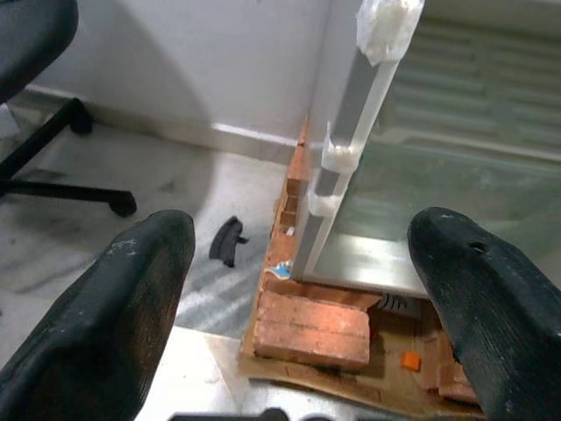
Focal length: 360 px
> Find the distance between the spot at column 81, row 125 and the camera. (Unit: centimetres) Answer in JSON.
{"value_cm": 94.3}
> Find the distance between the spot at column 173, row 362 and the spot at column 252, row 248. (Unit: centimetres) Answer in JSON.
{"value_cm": 30.0}
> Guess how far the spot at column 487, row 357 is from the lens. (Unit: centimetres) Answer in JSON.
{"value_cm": 6.8}
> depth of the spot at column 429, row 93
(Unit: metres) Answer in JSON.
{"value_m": 0.425}
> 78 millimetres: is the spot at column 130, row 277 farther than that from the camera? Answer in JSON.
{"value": false}
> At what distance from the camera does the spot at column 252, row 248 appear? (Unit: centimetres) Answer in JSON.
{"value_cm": 85.5}
